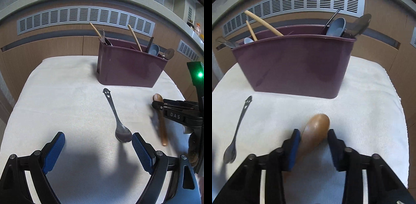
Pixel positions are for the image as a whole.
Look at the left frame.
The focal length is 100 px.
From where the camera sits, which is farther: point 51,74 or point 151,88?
point 151,88

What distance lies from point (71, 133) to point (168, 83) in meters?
0.372

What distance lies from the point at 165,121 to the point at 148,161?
0.164m

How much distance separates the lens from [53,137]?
135 mm

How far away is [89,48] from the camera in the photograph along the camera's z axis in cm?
35.1

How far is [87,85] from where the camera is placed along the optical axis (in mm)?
231

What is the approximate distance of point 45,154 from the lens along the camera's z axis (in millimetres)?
65

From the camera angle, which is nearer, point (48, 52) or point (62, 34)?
point (62, 34)

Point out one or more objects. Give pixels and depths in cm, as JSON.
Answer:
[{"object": "metal spoon", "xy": [117, 121], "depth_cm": 17.5}, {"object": "wooden spoon", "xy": [162, 125], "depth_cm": 17.9}, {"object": "maroon utensil holder", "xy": [129, 67], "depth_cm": 20.8}]

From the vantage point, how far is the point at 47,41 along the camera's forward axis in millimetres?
290

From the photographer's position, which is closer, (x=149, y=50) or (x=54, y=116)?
(x=54, y=116)

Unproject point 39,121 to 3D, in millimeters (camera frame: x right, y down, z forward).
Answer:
(-114, 35, 149)

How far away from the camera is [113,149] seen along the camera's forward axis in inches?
5.43

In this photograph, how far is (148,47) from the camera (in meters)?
0.236

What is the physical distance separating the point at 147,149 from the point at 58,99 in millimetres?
183

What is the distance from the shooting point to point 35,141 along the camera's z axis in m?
0.123

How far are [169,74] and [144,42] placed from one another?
276mm

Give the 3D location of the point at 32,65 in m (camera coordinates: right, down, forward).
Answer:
(-0.325, -0.177, 0.349)
